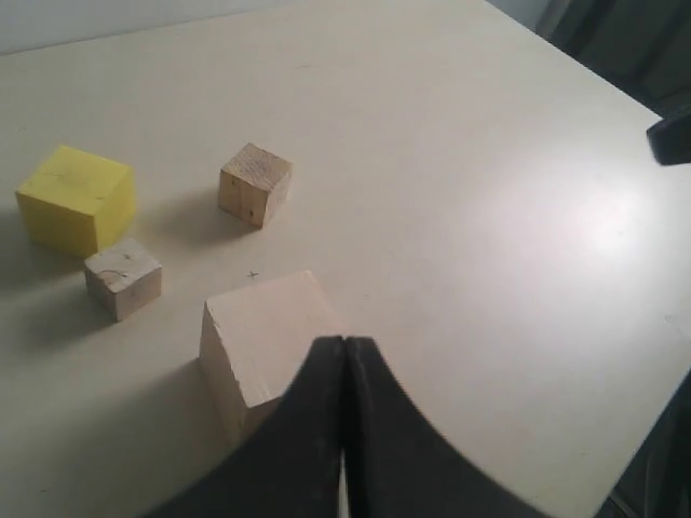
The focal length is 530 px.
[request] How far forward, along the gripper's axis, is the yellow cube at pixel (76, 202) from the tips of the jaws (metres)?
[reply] 0.278 metres
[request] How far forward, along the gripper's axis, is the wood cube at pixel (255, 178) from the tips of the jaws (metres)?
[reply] 0.358 metres
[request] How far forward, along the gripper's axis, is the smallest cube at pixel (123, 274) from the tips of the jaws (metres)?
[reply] 0.254 metres
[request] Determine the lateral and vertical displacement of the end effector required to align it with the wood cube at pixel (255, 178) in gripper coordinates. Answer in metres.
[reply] left 0.080 metres and down 0.047 metres
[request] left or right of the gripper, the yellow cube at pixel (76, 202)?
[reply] left
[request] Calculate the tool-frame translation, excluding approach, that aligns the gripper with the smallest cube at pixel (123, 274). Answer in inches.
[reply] left 6.4 inches and down 3.6 inches
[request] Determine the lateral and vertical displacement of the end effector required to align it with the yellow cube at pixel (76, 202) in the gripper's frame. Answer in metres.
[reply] left 0.199 metres and down 0.044 metres
